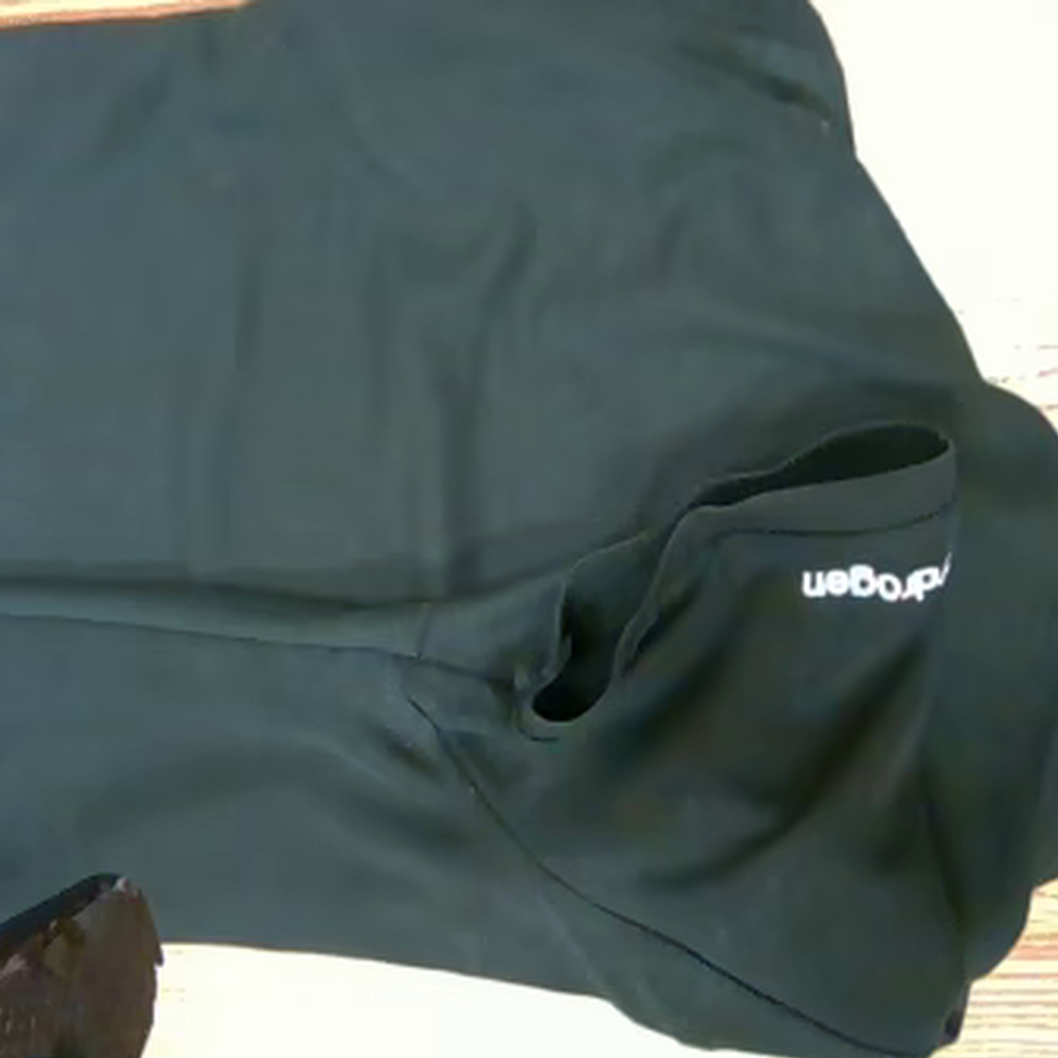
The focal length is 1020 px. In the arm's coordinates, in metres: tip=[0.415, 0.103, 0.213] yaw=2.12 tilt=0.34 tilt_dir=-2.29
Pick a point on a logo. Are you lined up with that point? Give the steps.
Logo: at (864, 582)
Where the gripper would land: (705, 613)
Error right in the image ≈ 0.043 m
Error up in the image ≈ 0.010 m
Image right, in the arm's axes = (cos(yaw), sin(yaw)) = (cos(2.12), sin(2.12)) = (-0.522, 0.853)
Image up, in the arm's axes = (-sin(yaw), cos(yaw)) = (-0.853, -0.522)
Move = error right · image right + error up · image up = 0.043 · (-0.522, 0.853) + 0.010 · (-0.853, -0.522) = (-0.031, 0.031) m
New position = tip + move = (0.415, 0.103) + (-0.031, 0.031) = (0.384, 0.134) m
Distance to move = √((-0.031)² + 0.031²) = 0.044 m
Lined up (within 0.02 m)? 0.044 ≥ 0.02, so no
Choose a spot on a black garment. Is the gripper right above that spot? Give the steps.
Black garment: at (362, 519)
Where the gripper would land: (705, 613)
Error right in the image ≈ -0.111 m
Error up in the image ≈ 0.024 m
Image right, in the arm's axes = (cos(yaw), sin(yaw)) = (cos(2.12), sin(2.12)) = (-0.522, 0.853)
Image up, in the arm's axes = (-sin(yaw), cos(yaw)) = (-0.853, -0.522)
Move = error right · image right + error up · image up = -0.111 · (-0.522, 0.853) + 0.024 · (-0.853, -0.522) = (0.037, -0.107) m
New position = tip + move = (0.415, 0.103) + (0.037, -0.107) = (0.452, -0.004) m
Distance to move = √(0.037² + (-0.107)²) = 0.113 m
Lined up (within 0.02 m)? 0.113 ≥ 0.02, so no
